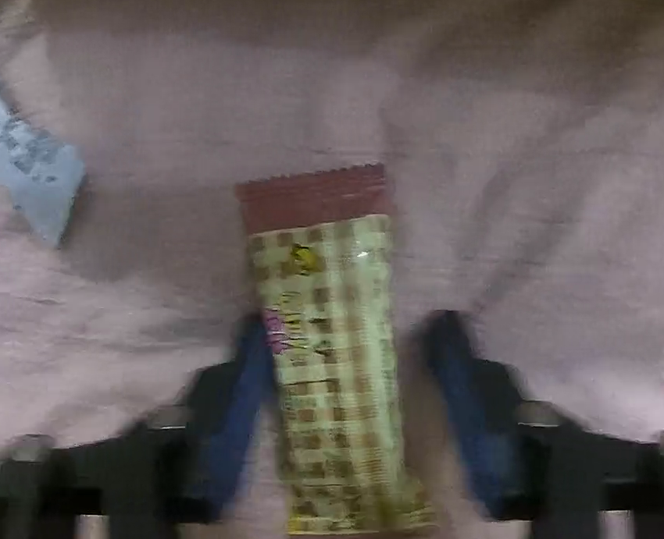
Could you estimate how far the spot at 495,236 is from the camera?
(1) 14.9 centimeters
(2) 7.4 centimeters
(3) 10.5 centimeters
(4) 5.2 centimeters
(3)
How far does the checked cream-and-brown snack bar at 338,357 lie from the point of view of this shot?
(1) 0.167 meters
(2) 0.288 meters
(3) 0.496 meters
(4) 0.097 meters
(4)
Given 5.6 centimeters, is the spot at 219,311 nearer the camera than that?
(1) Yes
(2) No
(2)
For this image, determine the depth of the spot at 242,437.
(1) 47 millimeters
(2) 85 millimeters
(2)
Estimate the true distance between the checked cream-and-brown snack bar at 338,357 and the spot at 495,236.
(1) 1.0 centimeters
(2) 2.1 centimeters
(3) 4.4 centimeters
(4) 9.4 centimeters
(3)
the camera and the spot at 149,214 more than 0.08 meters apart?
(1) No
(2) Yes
(2)
